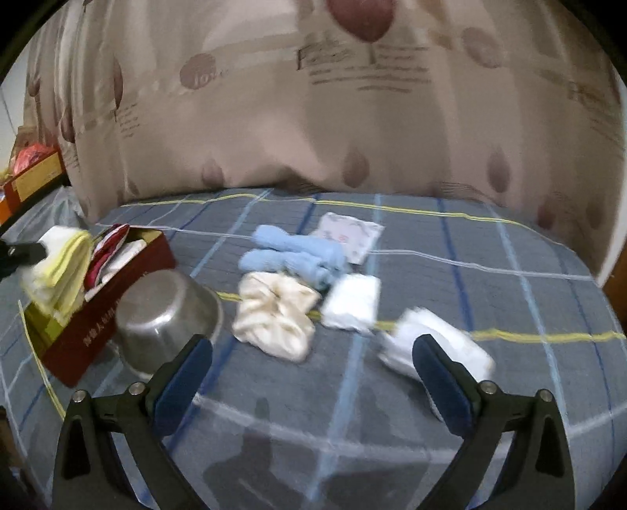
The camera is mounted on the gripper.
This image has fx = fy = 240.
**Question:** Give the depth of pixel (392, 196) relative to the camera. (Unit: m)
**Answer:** 0.379 meters

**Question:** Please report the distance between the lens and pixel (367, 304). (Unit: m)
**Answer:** 0.204 meters

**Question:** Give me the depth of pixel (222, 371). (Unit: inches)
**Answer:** 6.8 inches

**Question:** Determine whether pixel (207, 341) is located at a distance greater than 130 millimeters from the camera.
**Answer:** no

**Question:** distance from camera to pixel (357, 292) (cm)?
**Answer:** 21.6 centimeters

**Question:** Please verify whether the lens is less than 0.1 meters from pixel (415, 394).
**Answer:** no

